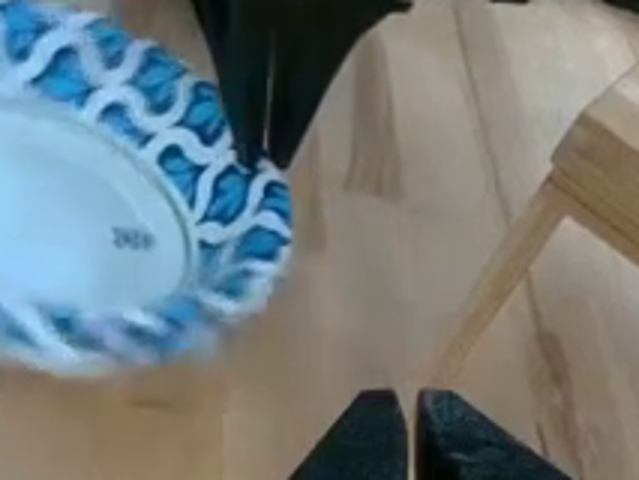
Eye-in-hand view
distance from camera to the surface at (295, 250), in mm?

around 418 millimetres

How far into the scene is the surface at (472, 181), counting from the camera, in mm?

around 501 millimetres

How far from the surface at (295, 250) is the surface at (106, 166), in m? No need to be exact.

around 0.09 metres

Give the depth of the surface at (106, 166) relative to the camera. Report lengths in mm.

around 391 millimetres

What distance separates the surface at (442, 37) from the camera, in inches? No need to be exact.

around 24 inches

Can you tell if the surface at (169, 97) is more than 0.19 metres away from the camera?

yes

